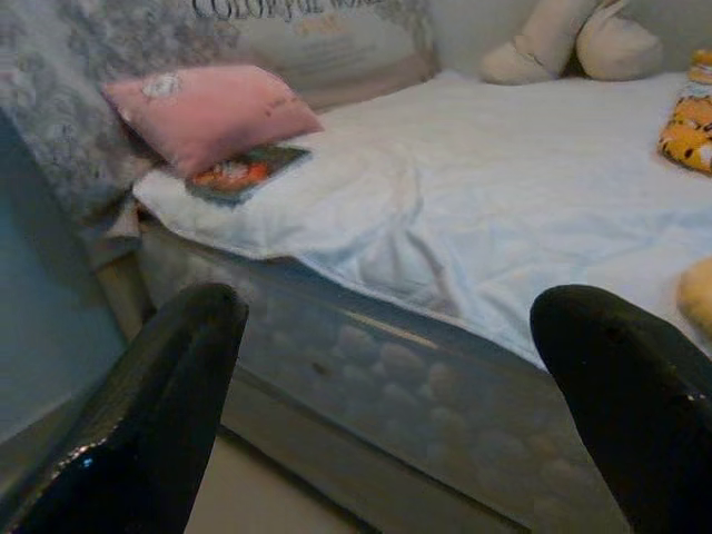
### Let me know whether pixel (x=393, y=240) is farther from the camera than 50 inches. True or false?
False.

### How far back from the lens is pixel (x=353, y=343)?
Close to 21.8 inches.

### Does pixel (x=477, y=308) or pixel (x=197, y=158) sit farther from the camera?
Pixel (x=197, y=158) is the more distant one.

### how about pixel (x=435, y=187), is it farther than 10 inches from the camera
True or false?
True.

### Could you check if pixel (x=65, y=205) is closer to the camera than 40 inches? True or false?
True.

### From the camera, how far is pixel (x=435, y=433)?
Roughly 20.5 inches.

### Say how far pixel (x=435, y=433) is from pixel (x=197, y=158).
Best guess: 23.9 inches.

